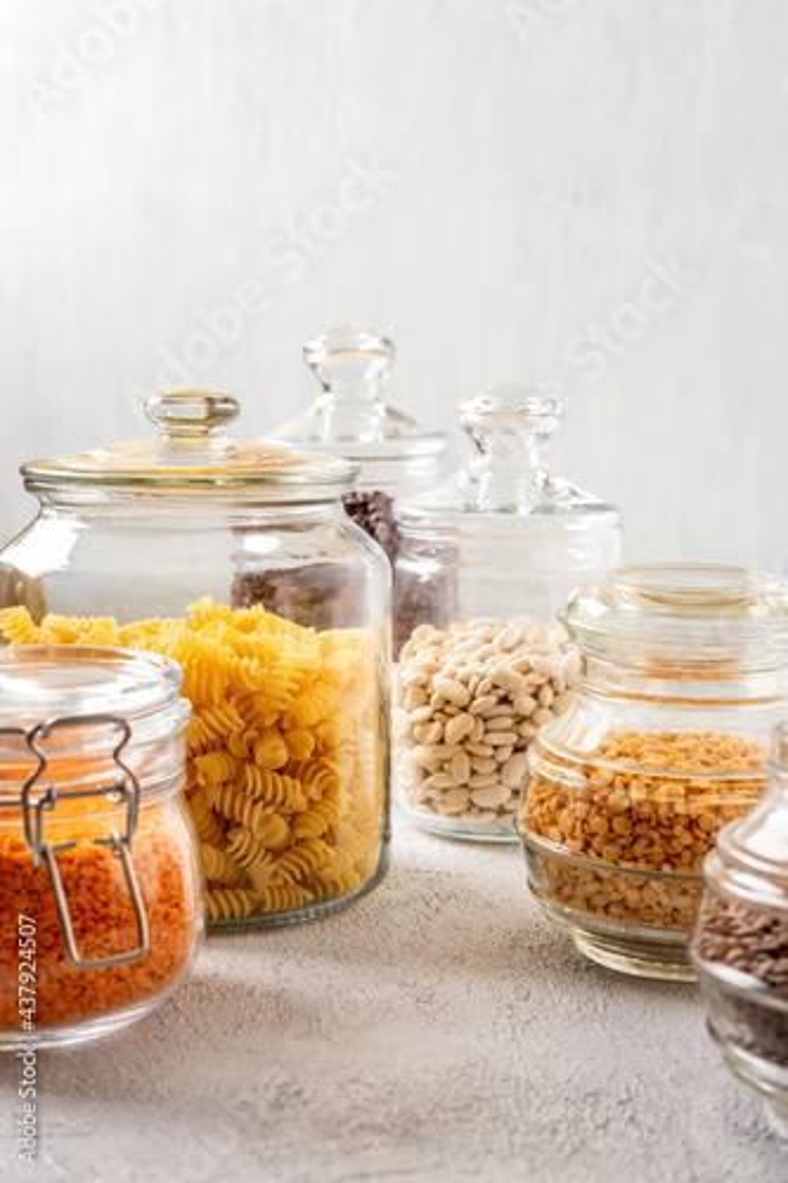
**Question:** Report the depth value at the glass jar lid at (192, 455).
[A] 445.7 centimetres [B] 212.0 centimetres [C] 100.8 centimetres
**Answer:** [C]

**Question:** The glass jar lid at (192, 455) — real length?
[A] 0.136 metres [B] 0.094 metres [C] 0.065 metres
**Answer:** [A]

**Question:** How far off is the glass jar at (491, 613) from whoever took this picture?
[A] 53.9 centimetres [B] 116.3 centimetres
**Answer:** [B]

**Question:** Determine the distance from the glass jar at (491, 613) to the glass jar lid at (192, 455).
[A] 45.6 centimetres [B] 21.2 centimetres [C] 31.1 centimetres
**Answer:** [B]

